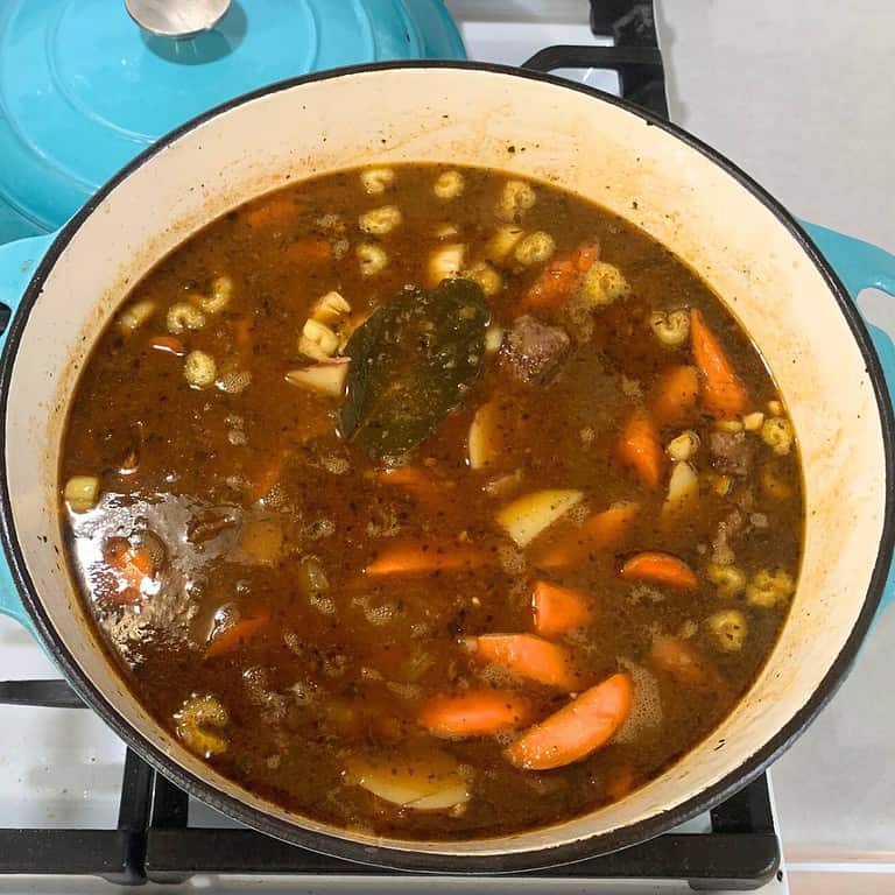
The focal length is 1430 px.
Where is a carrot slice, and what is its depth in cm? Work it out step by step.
Position in the image: (575, 727)
Opposite edges: (516, 766), (632, 689)
Apparent size = sqrt((632 - 516)^2 + (766 - 689)^2) = 139 px
Real size: about 4.1 cm
Depth = focal length * real size / apparent size = 1430 * 4.1 / 139 = 42.2 cm
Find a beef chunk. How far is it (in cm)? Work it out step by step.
Position in the image: (534, 350)
Opposite edges: (515, 376), (549, 326)
Apparent size = sqrt((549 - 515)^2 + (376 - 326)^2) = 60 px
Real size: about 2.0 cm
Depth = focal length * real size / apparent size = 1430 * 2.0 / 60 = 47.7 cm
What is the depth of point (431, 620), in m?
0.432
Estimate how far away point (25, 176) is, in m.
0.464
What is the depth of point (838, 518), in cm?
44.3
